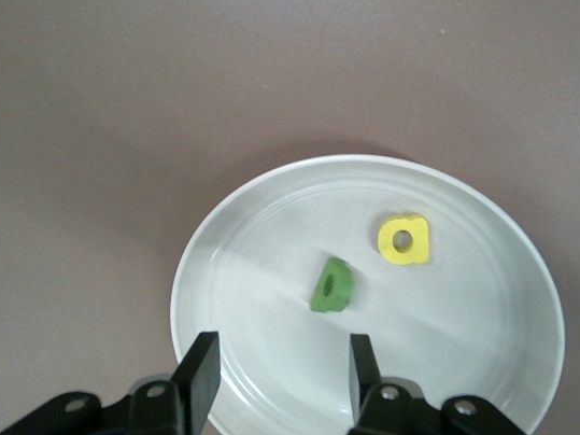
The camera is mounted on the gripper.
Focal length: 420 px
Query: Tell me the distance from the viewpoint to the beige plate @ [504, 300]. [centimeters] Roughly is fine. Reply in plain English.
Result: Along the camera's viewing axis, the beige plate @ [504, 300] is 20 centimeters out.
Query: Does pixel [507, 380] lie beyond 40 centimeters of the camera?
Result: Nope
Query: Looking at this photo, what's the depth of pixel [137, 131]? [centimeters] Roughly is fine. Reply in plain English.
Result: From where the picture was taken, pixel [137, 131] is about 23 centimeters away.
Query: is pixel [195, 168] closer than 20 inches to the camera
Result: Yep
